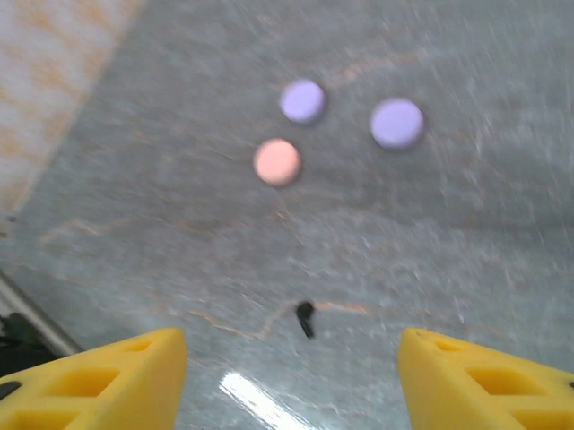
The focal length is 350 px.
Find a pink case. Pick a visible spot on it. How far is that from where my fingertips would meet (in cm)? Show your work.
Where the fingertips would meet: pixel (292, 343), depth ≈ 9.3 cm
Pink case: pixel (276, 162), depth ≈ 37.2 cm
Forward = object depth - fingertip depth = 37.2 - 9.3 = 27.9 cm
Right of the fingertips ≈ -1.5 cm
Down from the fingertips ≈ -8.8 cm
Straight-line distance = sqrt(forward^2 + right^2 + down^2) = sqrt(27.9^2 + (-1.5)^2 + (-8.8)^2) = 29.3 cm
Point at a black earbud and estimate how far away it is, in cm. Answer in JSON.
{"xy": [306, 318], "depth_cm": 32.2}
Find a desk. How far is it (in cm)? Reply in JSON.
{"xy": [466, 260], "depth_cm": 29.0}
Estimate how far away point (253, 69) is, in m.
0.458
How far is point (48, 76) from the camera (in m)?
0.615
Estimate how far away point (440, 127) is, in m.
0.335
